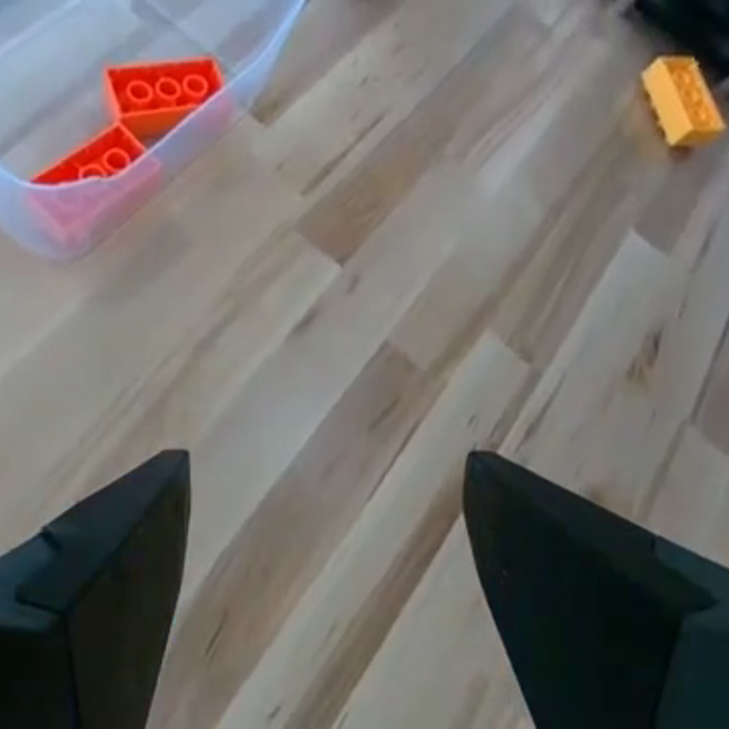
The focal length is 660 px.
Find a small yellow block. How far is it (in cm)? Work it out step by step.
Pixel: (689, 118)
Edges: (662, 58), (701, 145)
Apparent span = √((701 − 662)² + (145 − 58)²) = 95 px
Physical span ≈ 7.1 cm
Depth = focal length × physical span / apparent span = 660 × 7.1 / 95 = 49.3 cm
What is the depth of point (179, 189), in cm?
36.5
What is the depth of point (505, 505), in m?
0.091
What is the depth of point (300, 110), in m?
0.403
